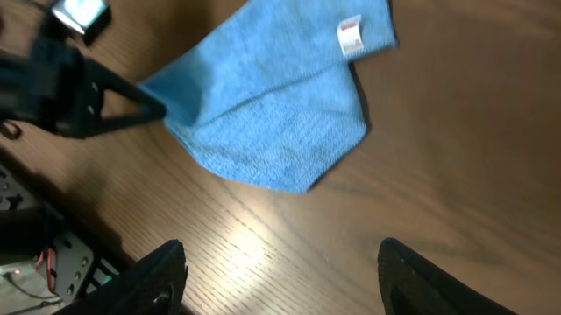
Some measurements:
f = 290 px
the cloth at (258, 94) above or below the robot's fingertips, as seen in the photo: Above.
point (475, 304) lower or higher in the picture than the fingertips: Lower.
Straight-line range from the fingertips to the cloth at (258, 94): 0.232 meters.
